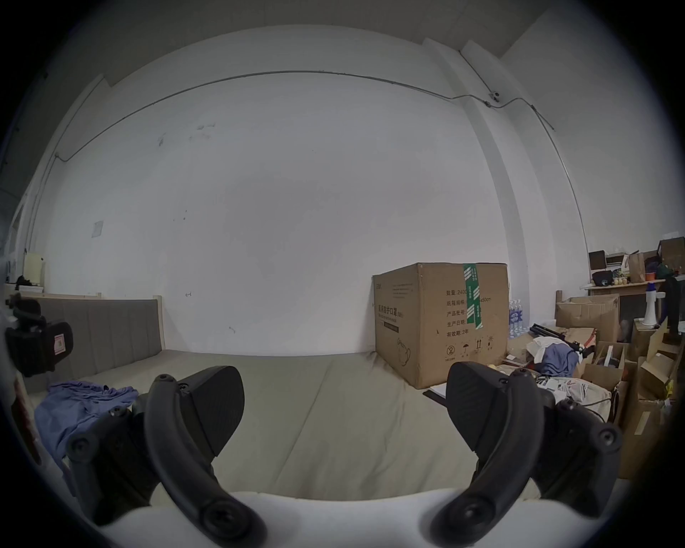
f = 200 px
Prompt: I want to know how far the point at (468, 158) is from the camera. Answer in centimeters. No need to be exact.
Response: Approximately 163 cm.

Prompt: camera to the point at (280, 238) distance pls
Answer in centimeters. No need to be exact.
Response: Approximately 126 cm.

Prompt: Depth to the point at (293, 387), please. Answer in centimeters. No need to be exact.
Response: Approximately 73 cm.

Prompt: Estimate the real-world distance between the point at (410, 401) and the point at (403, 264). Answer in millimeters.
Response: Approximately 957 mm.

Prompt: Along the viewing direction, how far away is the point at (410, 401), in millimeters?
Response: Approximately 587 mm.

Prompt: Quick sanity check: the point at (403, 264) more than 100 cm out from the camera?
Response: Yes.

